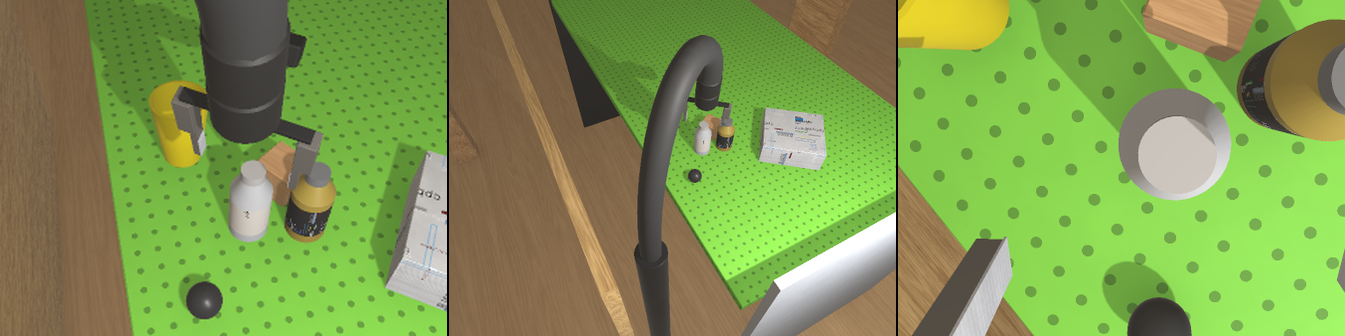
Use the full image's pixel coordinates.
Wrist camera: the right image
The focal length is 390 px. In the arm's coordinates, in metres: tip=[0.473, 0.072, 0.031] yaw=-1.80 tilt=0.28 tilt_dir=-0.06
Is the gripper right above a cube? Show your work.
Cube: at (1208, 0)
Spot straight below the gripper: (1169, 199)
Offset right in the image ≈ 0.019 m
Offset up in the image ≈ 0.099 m
Image right, in the arm's axes = (cos(yaw), sin(yaw)) = (cos(-1.80), sin(-1.80)) = (-0.227, -0.974)
Image up, in the arm's axes = (-sin(yaw), cos(yaw)) = (0.974, -0.227)
Move = offset right × image right + offset up × image up = 0.019 × (-0.227, -0.974) + 0.099 × (0.974, -0.227) = (0.092, -0.041) m
Goal = tip + move = (0.473, 0.072) + (0.092, -0.041) = (0.565, 0.031) m
Length of the move = √(0.092² + (-0.041)²) = 0.101 m
Lined up (within 0.02 m)? 0.101 ≥ 0.02, so no
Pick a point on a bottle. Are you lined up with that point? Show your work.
Bottle: at (1174, 144)
Spot straight below the gripper: (1169, 199)
Offset right in the image ≈ 0.001 m
Offset up in the image ≈ 0.031 m
Image right, in the arm's axes = (cos(yaw), sin(yaw)) = (cos(-1.80), sin(-1.80)) = (-0.227, -0.974)
Image up, in the arm's axes = (-sin(yaw), cos(yaw)) = (0.974, -0.227)
Move = offset right × image right + offset up × image up = 0.001 × (-0.227, -0.974) + 0.031 × (0.974, -0.227) = (0.030, -0.008) m
Goal = tip + move = (0.473, 0.072) + (0.030, -0.008) = (0.503, 0.064) m
Length of the move = √(0.030² + (-0.008)²) = 0.031 m
Lined up (within 0.02 m)? 0.031 ≥ 0.02, so no
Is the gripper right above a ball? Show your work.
Ball: at (1158, 319)
Spot straight below the gripper: (1169, 199)
Offset right in the image ≈ -0.004 m
Offset up in the image ≈ -0.088 m
Image right, in the arm's axes = (cos(yaw), sin(yaw)) = (cos(-1.80), sin(-1.80)) = (-0.227, -0.974)
Image up, in the arm's axes = (-sin(yaw), cos(yaw)) = (0.974, -0.227)
Move = offset right × image right + offset up × image up = -0.004 × (-0.227, -0.974) + (-0.088) × (0.974, -0.227) = (-0.085, 0.024) m
Goal = tip + move = (0.473, 0.072) + (-0.085, 0.024) = (0.388, 0.096) m
Length of the move = √((-0.085)² + 0.024²) = 0.088 m
Lined up (within 0.02 m)? 0.088 ≥ 0.02, so no
